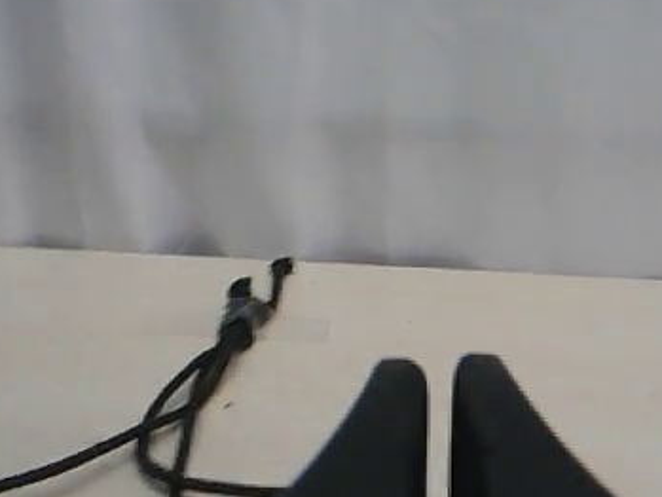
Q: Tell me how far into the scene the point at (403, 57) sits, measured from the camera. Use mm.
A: 702 millimeters
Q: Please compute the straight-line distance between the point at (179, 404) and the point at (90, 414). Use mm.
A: 52 millimeters
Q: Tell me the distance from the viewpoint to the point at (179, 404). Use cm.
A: 59.0 centimeters
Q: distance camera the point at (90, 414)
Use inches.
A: 23.1 inches
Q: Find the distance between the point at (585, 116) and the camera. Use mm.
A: 683 millimeters
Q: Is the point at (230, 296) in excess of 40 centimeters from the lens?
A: yes
